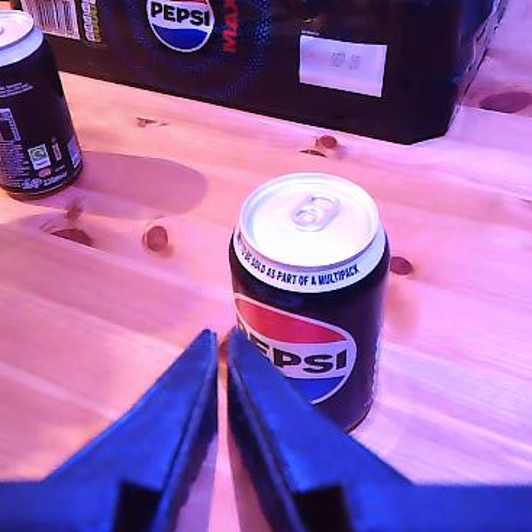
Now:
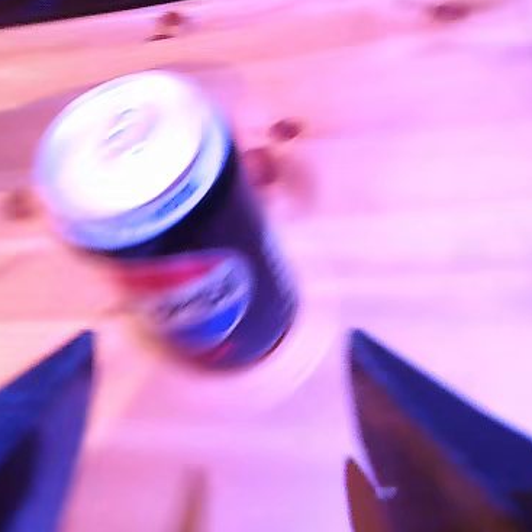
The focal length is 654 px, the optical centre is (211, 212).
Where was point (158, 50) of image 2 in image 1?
[310, 162]
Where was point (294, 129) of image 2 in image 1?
[409, 268]
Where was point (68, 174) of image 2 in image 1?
[260, 225]
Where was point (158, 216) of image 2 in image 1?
[314, 281]
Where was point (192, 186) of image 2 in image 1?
[353, 268]
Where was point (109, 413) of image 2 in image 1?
hidden
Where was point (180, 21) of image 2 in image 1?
[335, 146]
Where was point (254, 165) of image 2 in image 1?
hidden
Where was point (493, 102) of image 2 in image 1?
out of view
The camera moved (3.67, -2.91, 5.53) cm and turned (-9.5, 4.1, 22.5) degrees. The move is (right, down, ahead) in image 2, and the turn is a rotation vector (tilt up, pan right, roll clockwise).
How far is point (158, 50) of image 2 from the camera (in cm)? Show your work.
Same point in image 1: (310, 162)
Lens distortion: small
Corrected for the turn = (310, 162) rotated by (9.5, -4.1, -22.5) degrees = (217, 28)
Shift in x = 217 - 158 = 59 px
Pixels from centre = 217 - 211 = 6 px
Depth = (focal length * move right - pixels from centre * move ahead) / shift = (654 * 3.67 - 6 * 5.53) / 59 = (2400.18 - 33.18) / 59 = 2367 / 59 = 40.1 cm
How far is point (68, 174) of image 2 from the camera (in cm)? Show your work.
Same point in image 1: (260, 225)
Lens distortion: small
Corrected for the turn = (260, 225) rotated by (9.5, -4.1, -22.5) degrees = (195, 108)
Shift in x = 195 - 68 = 127 px
Pixels from centre = 195 - 211 = -16 px
Depth = (focal length * move right - pixels from centre * move ahead) / shift = (654 * 3.67 - (-16) * 5.53) / 127 = (2400.18 - (-88.48)) / 127 = 2488.66 / 127 = 19.6 cm
